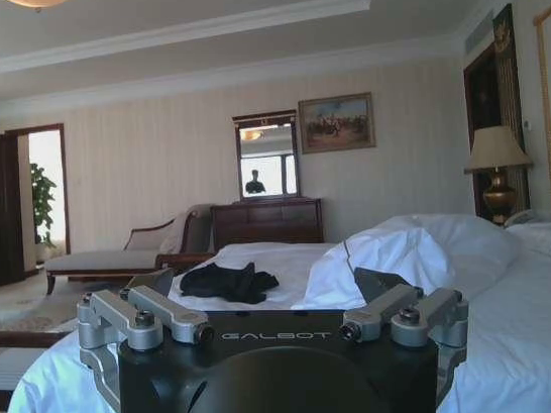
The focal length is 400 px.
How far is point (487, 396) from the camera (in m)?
0.810
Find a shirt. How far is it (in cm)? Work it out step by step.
Pixel: (228, 282)
Edge pixels: (180, 283), (279, 283)
Apparent span = 279 - 180 = 99 px
True span: about 34.9 cm
Distance = focal length * true span / apparent span = 400 * 34.9 / 99 = 141.0 cm
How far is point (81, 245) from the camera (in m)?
5.068
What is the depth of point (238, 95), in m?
4.642
